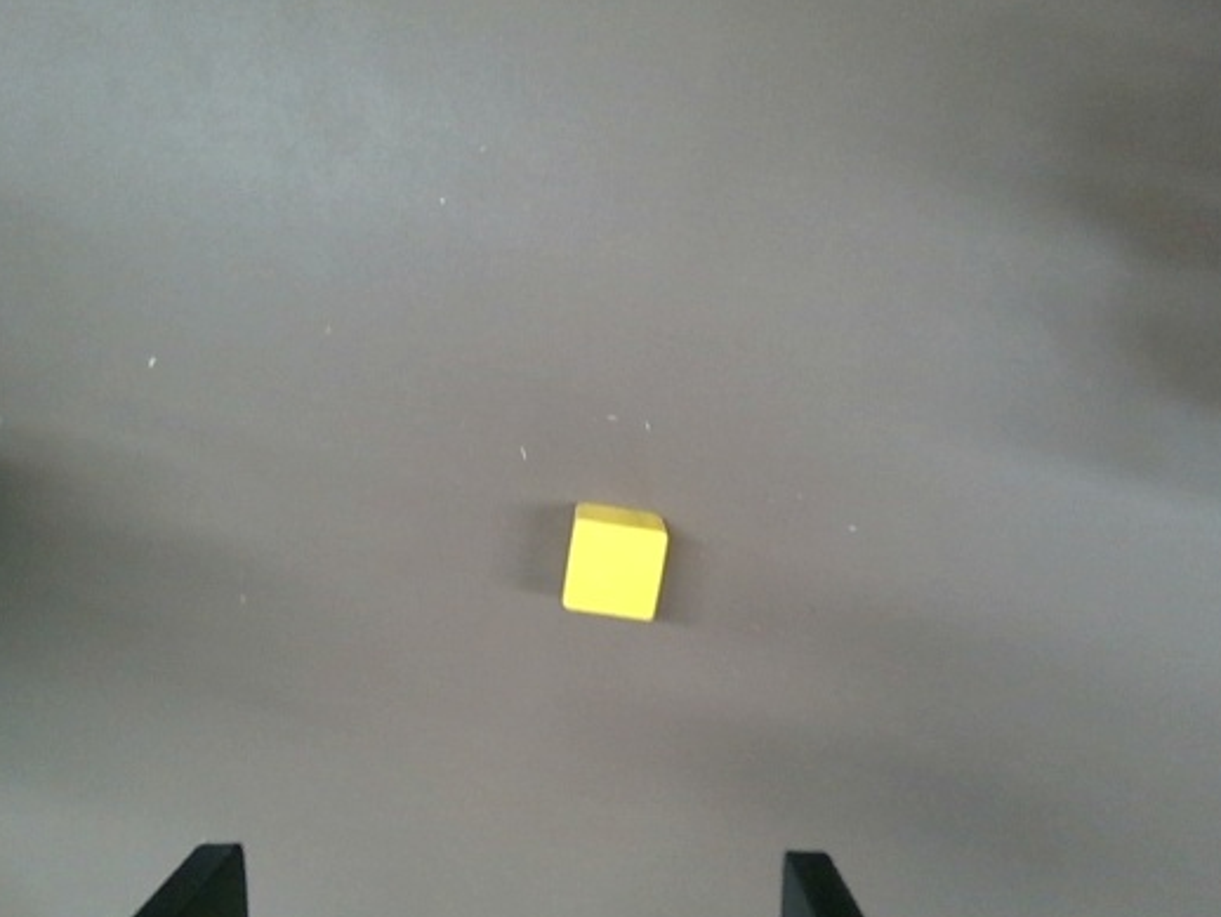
Is the width of the yellow block at 616,559 above 2.1 cm? Reply YES or NO. YES.
